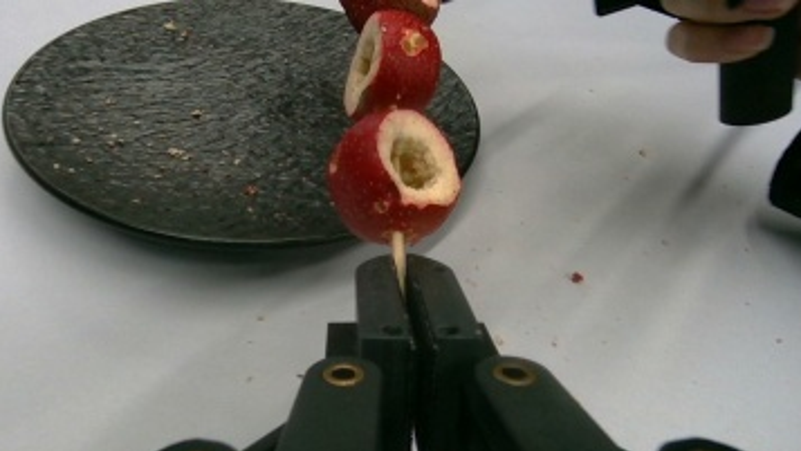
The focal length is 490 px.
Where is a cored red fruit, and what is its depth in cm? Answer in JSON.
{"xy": [393, 182], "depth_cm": 10.0}
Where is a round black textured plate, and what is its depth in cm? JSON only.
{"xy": [176, 122], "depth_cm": 22.1}
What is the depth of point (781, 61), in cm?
18.4
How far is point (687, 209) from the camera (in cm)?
23.9
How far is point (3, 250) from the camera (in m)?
0.176
